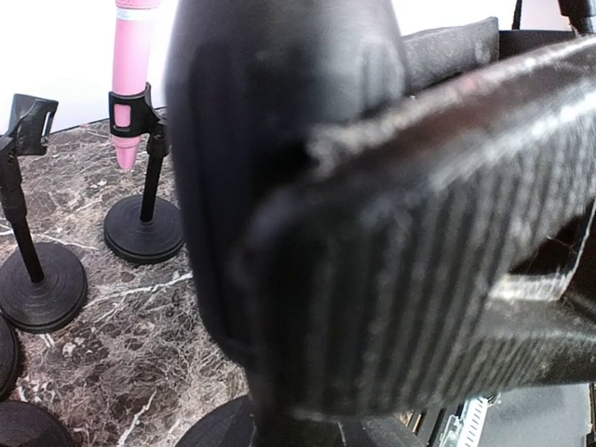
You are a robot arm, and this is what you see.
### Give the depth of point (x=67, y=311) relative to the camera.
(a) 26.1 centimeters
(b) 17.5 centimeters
(a)

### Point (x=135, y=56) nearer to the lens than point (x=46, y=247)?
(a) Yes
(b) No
(a)

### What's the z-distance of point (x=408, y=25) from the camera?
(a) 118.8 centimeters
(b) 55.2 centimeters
(b)

